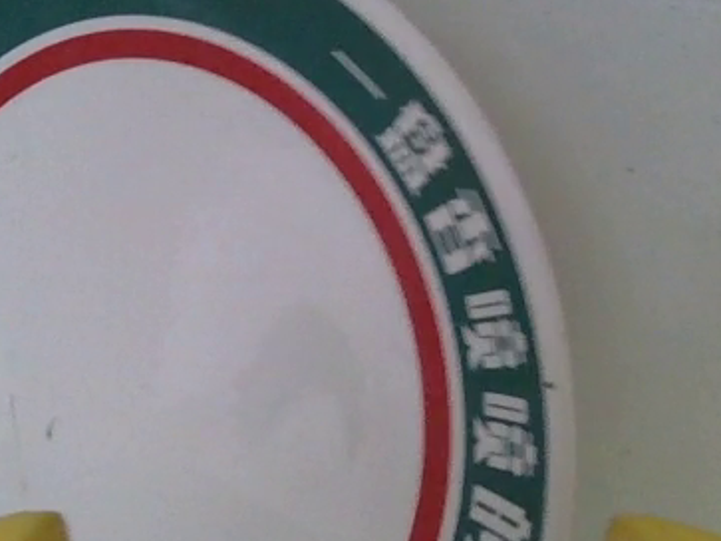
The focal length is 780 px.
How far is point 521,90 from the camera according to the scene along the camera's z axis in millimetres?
140

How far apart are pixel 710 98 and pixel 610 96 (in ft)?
0.05

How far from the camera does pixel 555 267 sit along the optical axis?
138mm

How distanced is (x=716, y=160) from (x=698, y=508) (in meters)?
0.06

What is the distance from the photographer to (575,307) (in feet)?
0.45

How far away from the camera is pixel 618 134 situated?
132mm

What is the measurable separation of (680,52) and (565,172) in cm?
2.6

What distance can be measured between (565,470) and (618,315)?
1.11 inches

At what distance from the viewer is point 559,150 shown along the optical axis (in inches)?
5.39

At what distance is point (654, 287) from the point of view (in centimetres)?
13.0

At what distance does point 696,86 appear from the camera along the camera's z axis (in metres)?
0.13

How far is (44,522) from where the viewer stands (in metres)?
0.09

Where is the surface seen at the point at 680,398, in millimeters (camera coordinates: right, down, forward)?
(53, 21, 129)

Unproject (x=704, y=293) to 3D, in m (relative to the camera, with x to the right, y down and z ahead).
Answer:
(0.056, 0.004, 0.127)
